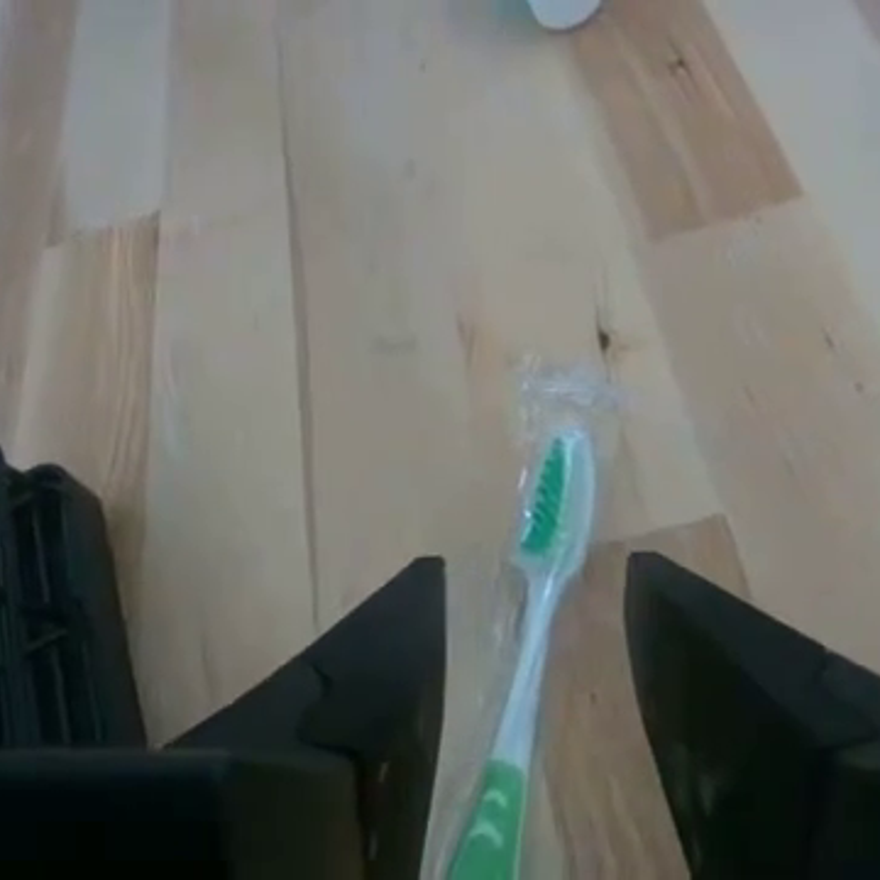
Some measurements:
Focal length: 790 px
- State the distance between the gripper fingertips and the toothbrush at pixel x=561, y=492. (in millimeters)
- About 54 millimeters.
